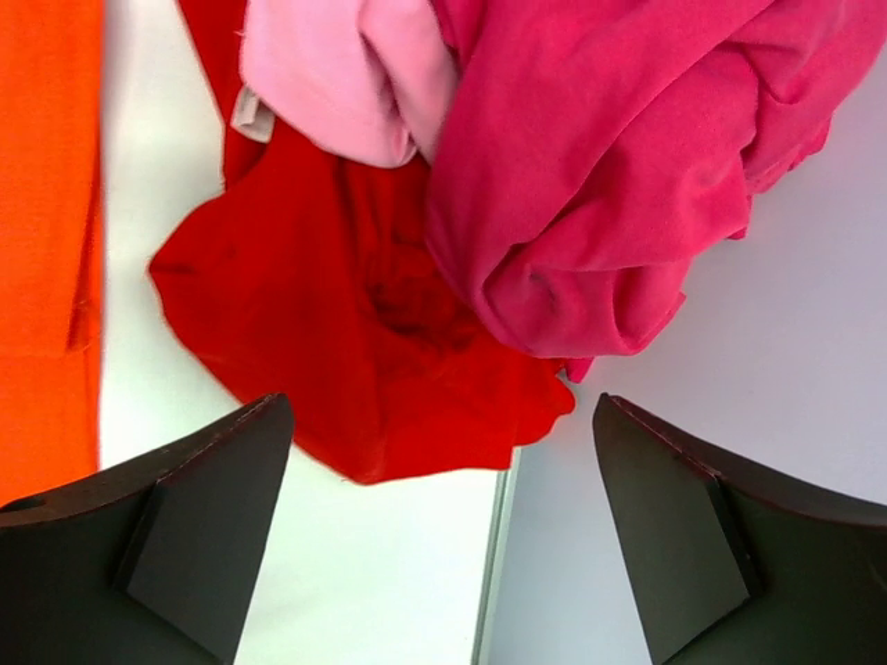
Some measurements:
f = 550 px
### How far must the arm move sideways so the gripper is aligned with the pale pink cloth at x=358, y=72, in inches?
1.2 in left.

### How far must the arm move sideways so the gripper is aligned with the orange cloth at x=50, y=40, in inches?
5.8 in left.

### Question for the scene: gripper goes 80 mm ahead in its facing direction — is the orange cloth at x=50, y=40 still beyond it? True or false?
True.

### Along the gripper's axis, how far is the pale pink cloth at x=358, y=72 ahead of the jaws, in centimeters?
11.4 cm.

